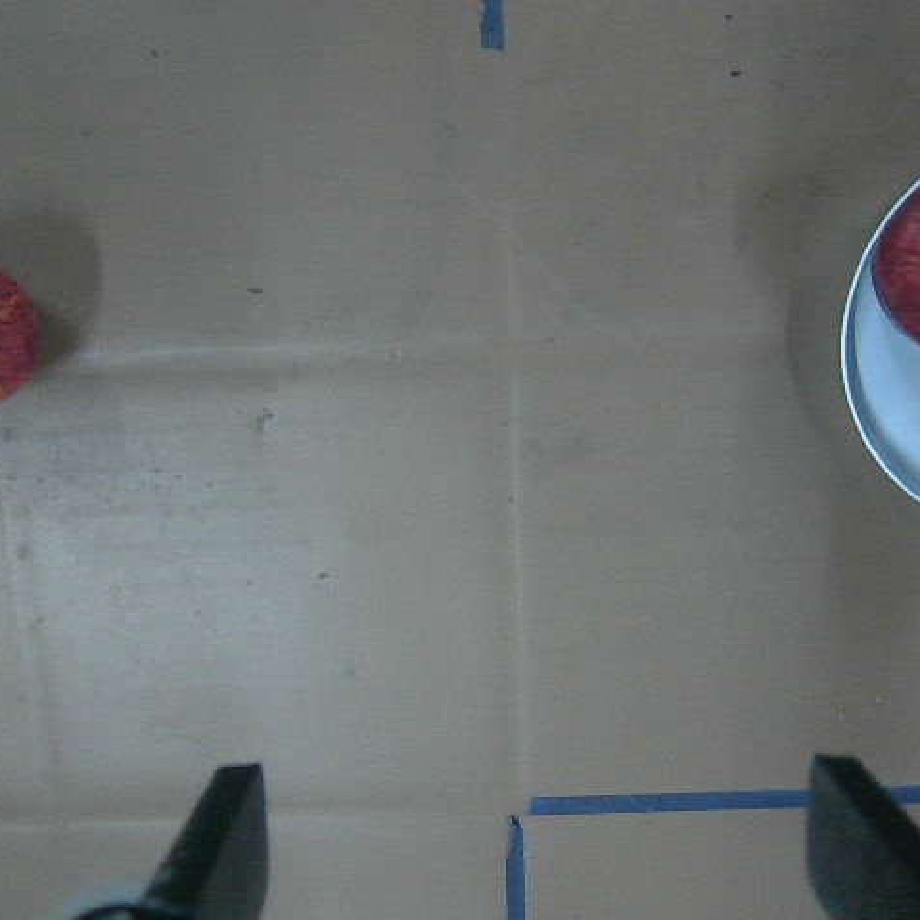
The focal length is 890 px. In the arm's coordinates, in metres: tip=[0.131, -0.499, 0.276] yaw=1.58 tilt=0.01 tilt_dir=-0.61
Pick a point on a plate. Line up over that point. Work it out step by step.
Plate: at (897, 384)
Spot straight below the gripper: (499, 519)
Gap right in the image ~ 0.182 m
Gap up in the image ~ 0.062 m
Image right, in the arm's axes = (cos(yaw), sin(yaw)) = (cos(1.58), sin(1.58)) = (-0.009, 1.000)
Image up, in the arm's axes = (-sin(yaw), cos(yaw)) = (-1.000, -0.009)
Move = gap right * image right + gap up * image up = 0.182 * (-0.009, 1.000) + 0.062 * (-1.000, -0.009) = (-0.064, 0.181) m
Goal = tip + move = (0.131, -0.499) + (-0.064, 0.181) = (0.067, -0.318) m
Length of the move = sqrt((-0.064)**2 + 0.181**2) = 0.192 m
Lined up before the move (within 0.02 m)? 0.192 >= 0.02, so no
